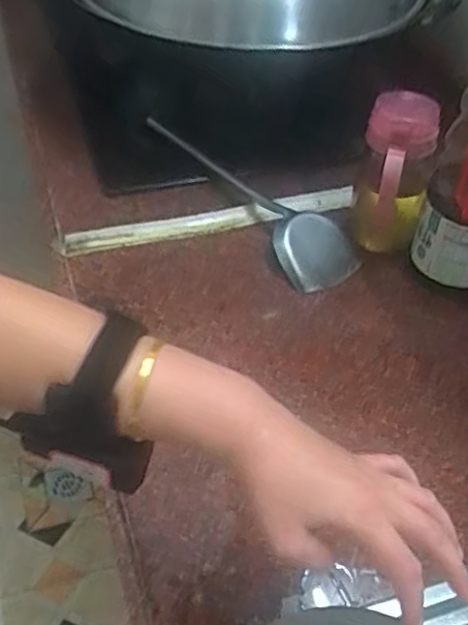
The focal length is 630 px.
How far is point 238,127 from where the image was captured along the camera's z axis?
1.034 meters

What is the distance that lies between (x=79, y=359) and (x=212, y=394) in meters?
0.069

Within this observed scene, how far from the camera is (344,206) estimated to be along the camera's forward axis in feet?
2.781

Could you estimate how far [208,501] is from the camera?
20.26 inches

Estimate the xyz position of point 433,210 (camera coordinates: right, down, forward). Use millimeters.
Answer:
(210, -104, 676)

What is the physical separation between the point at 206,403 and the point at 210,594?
8.15 inches

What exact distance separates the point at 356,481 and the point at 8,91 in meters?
1.351

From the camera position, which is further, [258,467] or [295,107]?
[295,107]

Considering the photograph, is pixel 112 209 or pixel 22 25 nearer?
pixel 112 209

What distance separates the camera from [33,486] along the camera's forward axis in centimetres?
145.6

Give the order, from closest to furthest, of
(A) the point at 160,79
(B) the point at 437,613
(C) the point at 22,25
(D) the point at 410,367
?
1. (B) the point at 437,613
2. (D) the point at 410,367
3. (A) the point at 160,79
4. (C) the point at 22,25

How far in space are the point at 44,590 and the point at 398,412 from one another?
1003mm

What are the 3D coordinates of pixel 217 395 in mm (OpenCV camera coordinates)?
(-8, 44, 333)

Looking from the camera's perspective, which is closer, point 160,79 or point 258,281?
point 258,281

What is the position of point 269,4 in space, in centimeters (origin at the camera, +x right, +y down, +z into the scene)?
(4.2, -32.7, 75.7)

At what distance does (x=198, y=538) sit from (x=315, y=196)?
0.501 m

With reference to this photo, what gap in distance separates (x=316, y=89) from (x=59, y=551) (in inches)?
41.18

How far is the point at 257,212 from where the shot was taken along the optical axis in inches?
31.54

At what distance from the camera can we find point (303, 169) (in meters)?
1.047

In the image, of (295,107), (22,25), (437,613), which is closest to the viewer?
(437,613)

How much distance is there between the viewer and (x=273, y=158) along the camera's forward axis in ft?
3.477

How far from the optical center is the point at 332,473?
316 mm

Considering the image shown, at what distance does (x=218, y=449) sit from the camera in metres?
0.320
